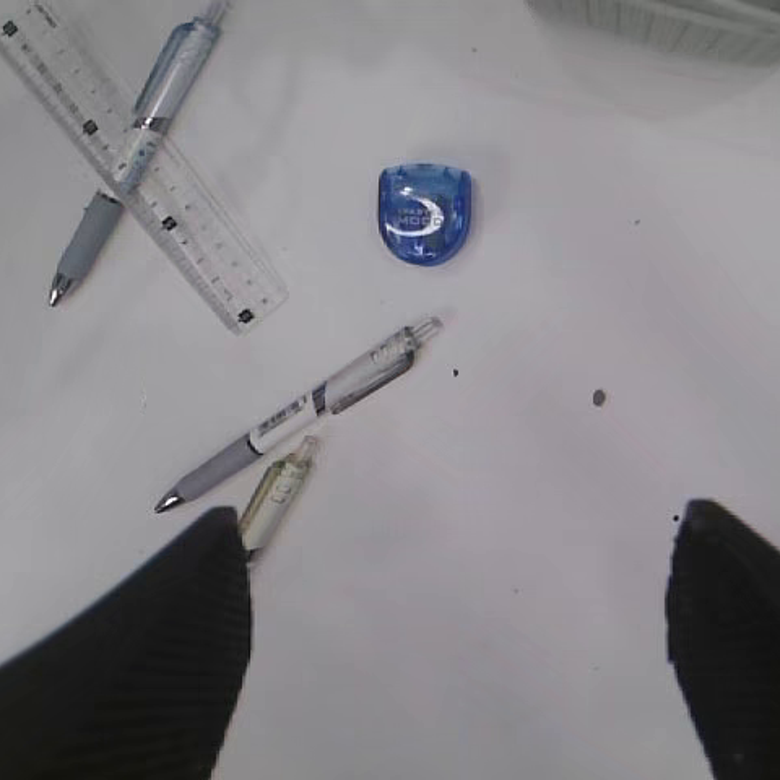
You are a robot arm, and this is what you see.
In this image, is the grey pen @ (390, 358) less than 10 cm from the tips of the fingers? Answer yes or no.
no

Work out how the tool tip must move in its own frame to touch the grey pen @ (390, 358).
left: 2.3 cm / down: 6.3 cm / forward: 20.3 cm

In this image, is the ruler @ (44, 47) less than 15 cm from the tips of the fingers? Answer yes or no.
no

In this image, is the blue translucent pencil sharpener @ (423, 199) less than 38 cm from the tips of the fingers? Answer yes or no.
yes

